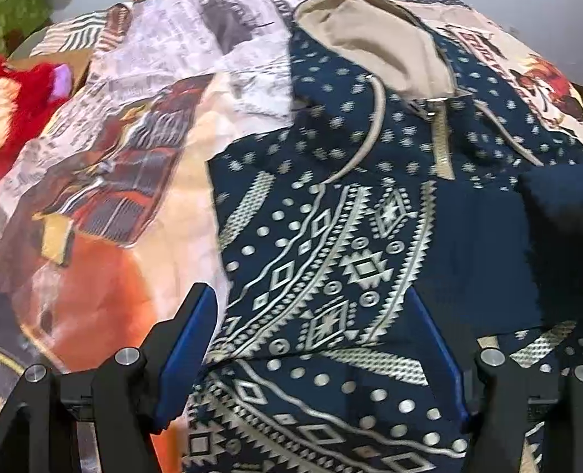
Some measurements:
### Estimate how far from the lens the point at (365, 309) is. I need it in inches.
Around 9.2 in.

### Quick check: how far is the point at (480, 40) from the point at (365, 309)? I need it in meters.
Approximately 0.477 m.

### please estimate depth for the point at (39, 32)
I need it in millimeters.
Its depth is about 621 mm.

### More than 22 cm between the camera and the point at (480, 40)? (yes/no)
yes

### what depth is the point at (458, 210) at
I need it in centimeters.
Somewhere near 26.0 cm.

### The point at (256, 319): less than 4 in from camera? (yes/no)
no

